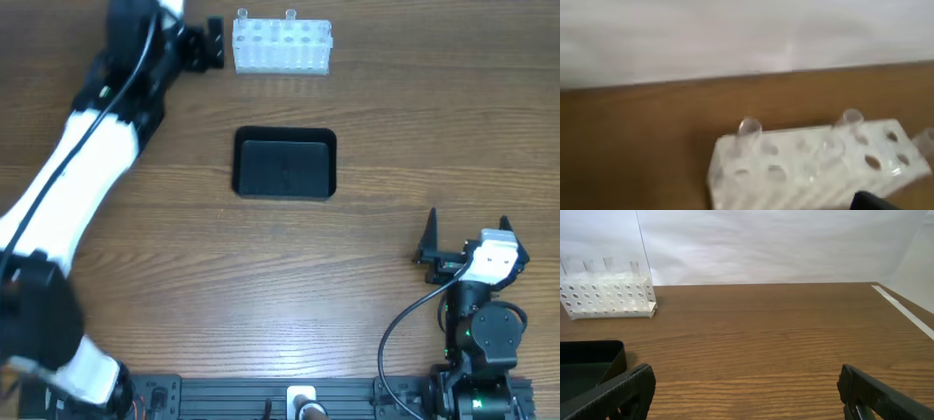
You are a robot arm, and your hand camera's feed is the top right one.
- the spot at (900, 84) or the white rack at (815, 172) in front: the white rack at (815, 172)
- the spot at (900, 84) → the white rack at (815, 172) length: 28.0cm
- the spot at (805, 150)–the spot at (664, 91) distance: 20.5cm
- Distance (the spot at (589, 32), the spot at (873, 132)): 30.4cm
